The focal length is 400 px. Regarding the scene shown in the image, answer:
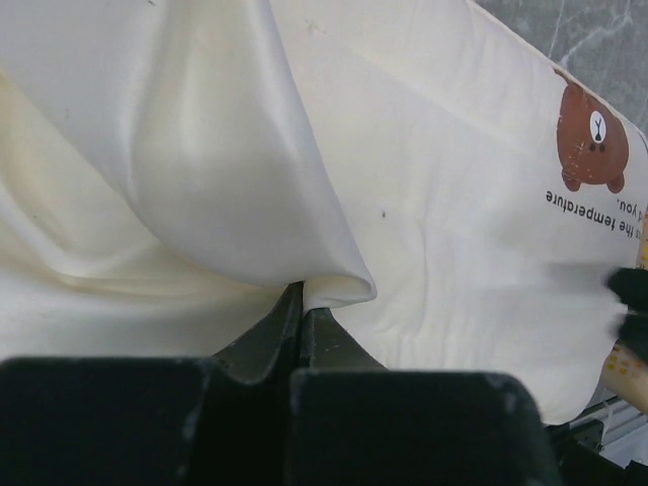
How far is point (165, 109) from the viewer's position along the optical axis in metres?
0.137

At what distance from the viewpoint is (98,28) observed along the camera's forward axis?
0.126 m

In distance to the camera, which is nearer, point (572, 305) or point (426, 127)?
point (426, 127)

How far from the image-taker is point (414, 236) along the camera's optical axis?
8.47 inches

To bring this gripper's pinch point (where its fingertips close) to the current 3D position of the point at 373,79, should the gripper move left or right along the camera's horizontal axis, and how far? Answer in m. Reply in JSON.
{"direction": "right", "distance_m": 0.030}

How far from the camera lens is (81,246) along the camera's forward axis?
0.448ft

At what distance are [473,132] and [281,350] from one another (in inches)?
7.68

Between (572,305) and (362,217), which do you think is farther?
(572,305)

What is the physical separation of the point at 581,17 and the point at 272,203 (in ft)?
1.489

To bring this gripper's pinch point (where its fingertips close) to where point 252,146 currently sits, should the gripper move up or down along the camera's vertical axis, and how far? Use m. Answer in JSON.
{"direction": "up", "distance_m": 0.055}

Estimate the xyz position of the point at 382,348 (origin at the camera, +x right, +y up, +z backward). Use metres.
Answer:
(0.033, -0.057, -0.219)

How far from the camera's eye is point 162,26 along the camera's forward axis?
13.3cm

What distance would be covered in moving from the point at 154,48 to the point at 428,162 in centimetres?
14.3

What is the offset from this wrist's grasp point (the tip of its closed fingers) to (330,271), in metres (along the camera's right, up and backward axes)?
(0.009, 0.007, -0.015)

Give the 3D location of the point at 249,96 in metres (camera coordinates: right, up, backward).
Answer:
(-0.027, 0.054, -0.144)

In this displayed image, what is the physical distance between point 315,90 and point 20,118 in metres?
0.108

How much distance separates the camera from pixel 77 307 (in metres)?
0.139

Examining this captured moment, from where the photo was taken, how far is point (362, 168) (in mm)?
192

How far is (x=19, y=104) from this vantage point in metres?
0.125

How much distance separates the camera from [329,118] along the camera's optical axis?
0.178m

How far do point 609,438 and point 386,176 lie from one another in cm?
67.1

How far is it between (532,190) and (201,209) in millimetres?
219

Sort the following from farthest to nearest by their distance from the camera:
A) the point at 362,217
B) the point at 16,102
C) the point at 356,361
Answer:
the point at 362,217
the point at 16,102
the point at 356,361

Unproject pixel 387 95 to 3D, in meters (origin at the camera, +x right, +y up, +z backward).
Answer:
(0.032, 0.074, -0.195)

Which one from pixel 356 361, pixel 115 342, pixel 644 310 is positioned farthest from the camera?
pixel 644 310

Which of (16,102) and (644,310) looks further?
(644,310)

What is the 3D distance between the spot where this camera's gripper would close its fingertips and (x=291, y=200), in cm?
3.6
